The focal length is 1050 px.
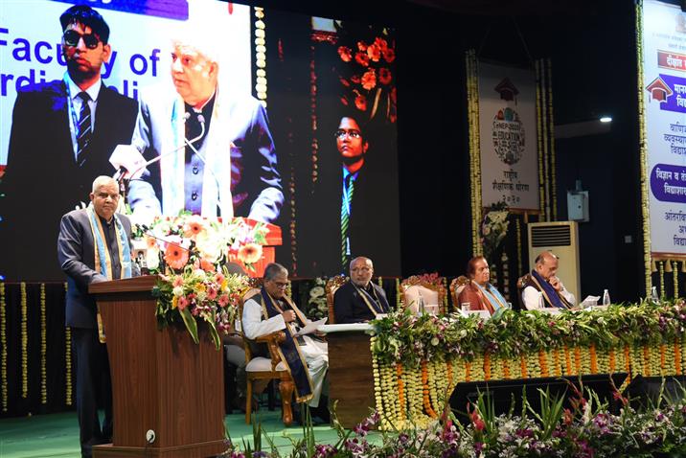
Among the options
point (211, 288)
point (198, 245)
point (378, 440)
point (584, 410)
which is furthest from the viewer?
point (198, 245)

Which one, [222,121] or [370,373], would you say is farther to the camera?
[222,121]

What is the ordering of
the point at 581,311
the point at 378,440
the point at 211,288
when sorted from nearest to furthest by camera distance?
1. the point at 211,288
2. the point at 378,440
3. the point at 581,311

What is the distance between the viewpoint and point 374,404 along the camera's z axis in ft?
19.9

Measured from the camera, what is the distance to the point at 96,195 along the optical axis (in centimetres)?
489

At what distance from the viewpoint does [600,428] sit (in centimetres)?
318

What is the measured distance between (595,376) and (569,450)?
1.69 feet

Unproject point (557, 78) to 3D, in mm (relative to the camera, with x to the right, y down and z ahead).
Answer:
(2484, -1750, 12195)

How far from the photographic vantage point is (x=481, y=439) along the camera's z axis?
302 cm

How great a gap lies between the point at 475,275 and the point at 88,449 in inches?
154

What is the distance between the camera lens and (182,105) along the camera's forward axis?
8.46 metres

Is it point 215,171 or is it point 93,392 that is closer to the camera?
point 93,392

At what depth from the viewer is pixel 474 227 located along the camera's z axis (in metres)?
10.4

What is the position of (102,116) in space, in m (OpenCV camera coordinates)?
(-1.83, -0.86, 8.00)

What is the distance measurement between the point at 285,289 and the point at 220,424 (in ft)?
10.4

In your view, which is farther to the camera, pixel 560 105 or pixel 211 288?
pixel 560 105

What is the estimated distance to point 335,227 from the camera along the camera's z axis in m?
9.36

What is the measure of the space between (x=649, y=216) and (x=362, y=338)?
537cm

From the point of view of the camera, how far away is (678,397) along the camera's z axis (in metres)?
3.70

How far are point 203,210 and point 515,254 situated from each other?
12.5ft

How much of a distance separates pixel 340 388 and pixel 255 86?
3466 millimetres

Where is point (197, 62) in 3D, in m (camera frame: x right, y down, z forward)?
(-1.18, -1.35, 8.52)

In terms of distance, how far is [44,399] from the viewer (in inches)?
305
